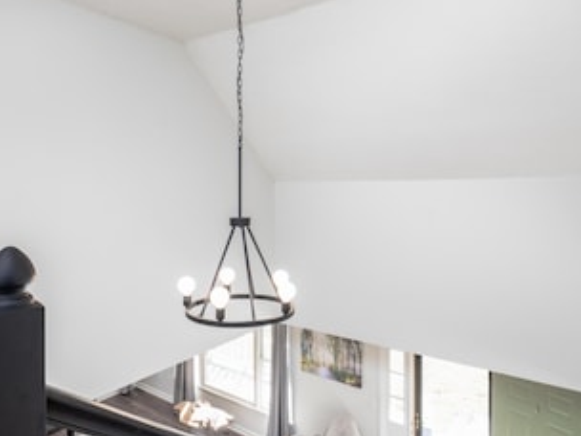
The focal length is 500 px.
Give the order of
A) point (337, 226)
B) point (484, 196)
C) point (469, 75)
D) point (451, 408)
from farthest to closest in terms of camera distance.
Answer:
point (451, 408) > point (337, 226) > point (484, 196) > point (469, 75)

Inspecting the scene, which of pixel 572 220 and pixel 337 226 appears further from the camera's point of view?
pixel 337 226

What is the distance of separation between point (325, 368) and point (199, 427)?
85.1 inches

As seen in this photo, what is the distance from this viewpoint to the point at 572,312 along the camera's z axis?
380cm

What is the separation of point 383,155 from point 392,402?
334 centimetres

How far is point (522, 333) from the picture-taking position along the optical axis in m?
4.05

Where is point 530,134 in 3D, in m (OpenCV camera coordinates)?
(1.65, -0.58, 3.51)

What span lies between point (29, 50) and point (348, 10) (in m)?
2.03

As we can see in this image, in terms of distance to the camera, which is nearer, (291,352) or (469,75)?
(469,75)

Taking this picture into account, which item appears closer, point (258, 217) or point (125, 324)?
point (125, 324)

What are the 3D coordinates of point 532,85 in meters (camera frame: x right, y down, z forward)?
(1.52, -0.84, 3.21)

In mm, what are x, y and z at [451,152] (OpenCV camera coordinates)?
(1248, -515, 3930)

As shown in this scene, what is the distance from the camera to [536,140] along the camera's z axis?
3.53m

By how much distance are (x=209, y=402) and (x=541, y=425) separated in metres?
4.65

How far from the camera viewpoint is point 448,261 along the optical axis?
433cm

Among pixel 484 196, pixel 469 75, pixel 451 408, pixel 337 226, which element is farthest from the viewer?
pixel 451 408

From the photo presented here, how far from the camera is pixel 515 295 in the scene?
4.05 m

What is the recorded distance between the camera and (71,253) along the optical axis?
337 centimetres

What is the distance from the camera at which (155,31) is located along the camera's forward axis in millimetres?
3815

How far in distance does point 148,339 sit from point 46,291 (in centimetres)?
101

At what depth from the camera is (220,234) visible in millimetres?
4590

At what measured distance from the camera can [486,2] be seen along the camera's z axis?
9.53 ft

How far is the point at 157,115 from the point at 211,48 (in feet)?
2.33
